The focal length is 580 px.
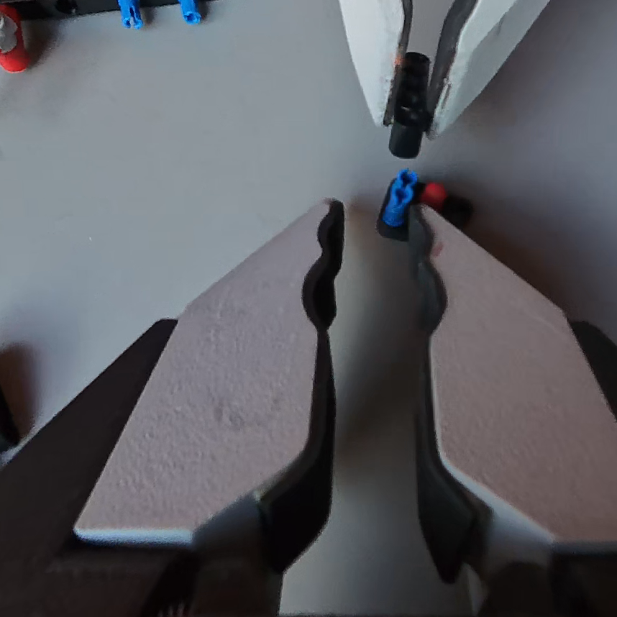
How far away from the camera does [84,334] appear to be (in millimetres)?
153

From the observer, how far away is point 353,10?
11.8 centimetres

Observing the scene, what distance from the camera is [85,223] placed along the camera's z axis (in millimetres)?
158

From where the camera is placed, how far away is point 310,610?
0.141 metres

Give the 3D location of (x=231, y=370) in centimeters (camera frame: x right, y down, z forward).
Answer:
(-1.0, 0.9, 8.8)

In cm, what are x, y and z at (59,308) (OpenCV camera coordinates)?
(-6.0, -0.1, 15.4)

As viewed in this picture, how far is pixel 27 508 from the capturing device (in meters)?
0.073

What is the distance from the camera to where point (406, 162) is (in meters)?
0.160

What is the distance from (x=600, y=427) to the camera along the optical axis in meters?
0.074

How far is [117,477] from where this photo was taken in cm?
7.5

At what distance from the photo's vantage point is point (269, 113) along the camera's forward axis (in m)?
0.163
